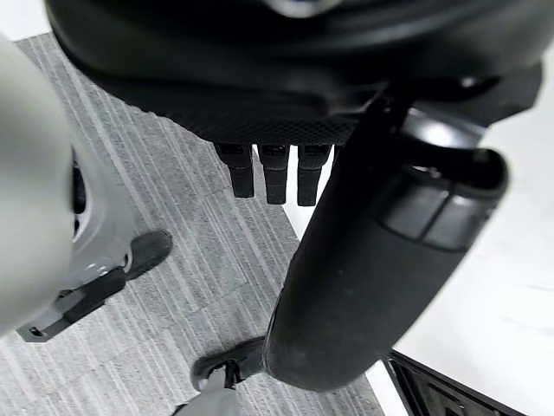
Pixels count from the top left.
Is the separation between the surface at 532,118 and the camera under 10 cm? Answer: No.
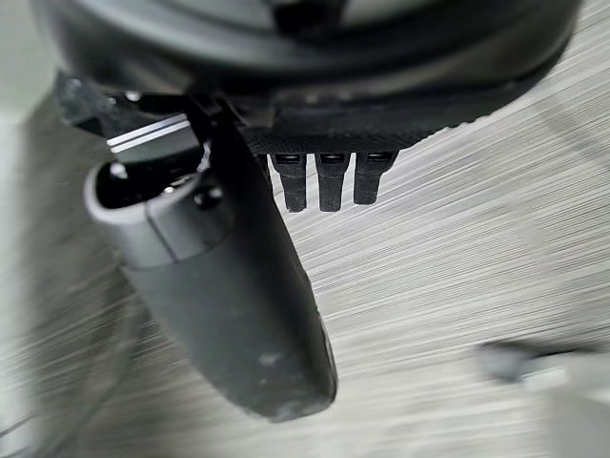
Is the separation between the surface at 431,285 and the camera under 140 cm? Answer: Yes.
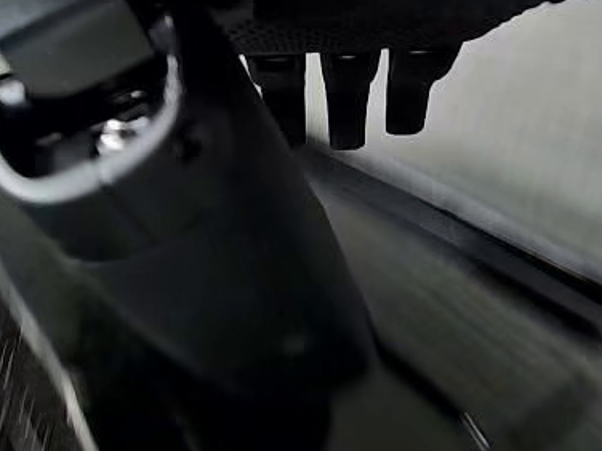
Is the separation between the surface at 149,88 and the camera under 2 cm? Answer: No.
